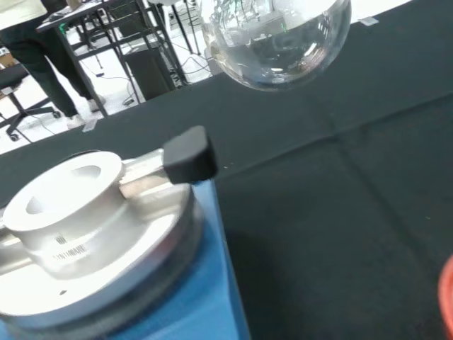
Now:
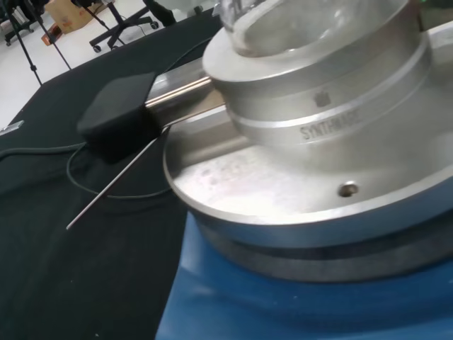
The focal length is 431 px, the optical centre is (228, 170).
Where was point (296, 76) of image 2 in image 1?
[45, 229]
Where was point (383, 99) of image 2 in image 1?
[97, 238]
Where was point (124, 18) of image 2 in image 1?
[24, 107]
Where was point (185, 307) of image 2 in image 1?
out of view
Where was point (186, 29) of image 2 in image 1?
[59, 143]
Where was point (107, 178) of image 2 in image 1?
out of view
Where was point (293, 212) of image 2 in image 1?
[36, 304]
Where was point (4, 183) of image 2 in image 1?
out of view
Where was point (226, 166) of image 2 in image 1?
[14, 277]
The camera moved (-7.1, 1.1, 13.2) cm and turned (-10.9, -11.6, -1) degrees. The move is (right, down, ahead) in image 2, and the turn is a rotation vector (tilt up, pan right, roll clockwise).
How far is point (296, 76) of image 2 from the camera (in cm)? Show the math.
Same point in image 1: (45, 229)
Lens distortion: small
With the camera's turn undone = (45, 229) rotated by (10.9, 11.6, 1) degrees = (142, 143)
Shift in x = 142 − 296 = -154 px
Pixels from centre = 142 − 228 = -86 px
Depth = (focal length × move right − pixels from centre × move ahead) ÷ shift = (431 × (-7.1) − (-86) × 13.2) ÷ (-154) = (-3060.1 − (-1135.2)) ÷ (-154) = -1924.9 ÷ (-154) = 12.5 cm
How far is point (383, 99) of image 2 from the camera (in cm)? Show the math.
Same point in image 1: (97, 238)
Lens distortion: small
With the camera's turn undone = (97, 238) rotated by (10.9, 11.6, 1) degrees = (189, 153)
Shift in x = 189 − 383 = -194 px
Pixels from centre = 189 − 228 = -39 px
Depth = (focal length × move right − pixels from centre × move ahead) ÷ shift = (431 × (-7.1) − (-39) × 13.2) ÷ (-194) = (-3060.1 − (-514.8)) ÷ (-194) = -2545.3 ÷ (-194) = 13.1 cm
